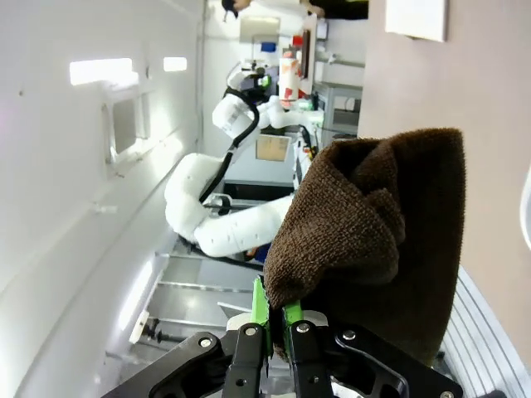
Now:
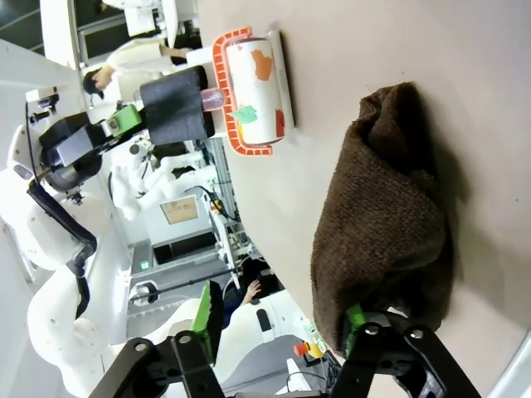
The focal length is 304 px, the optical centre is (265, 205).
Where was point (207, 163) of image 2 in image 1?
[316, 109]
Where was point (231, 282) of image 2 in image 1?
hidden
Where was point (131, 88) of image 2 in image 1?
[252, 30]
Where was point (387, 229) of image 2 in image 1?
moved
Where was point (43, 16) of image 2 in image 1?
out of view
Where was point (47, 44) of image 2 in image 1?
out of view
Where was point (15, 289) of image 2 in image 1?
[94, 164]
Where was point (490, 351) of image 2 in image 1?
out of view
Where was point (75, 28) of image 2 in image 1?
out of view
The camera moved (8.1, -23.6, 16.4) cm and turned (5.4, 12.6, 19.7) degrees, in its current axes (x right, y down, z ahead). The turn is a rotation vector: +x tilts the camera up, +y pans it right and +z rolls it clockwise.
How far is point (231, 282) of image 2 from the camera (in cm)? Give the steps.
Match in image 1: hidden, so can't triangulate
Depth: about 261.8 cm
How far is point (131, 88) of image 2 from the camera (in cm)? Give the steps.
Match in image 1: (252, 30)
Lens distortion: too large to triangulate
Depth: about 511.0 cm
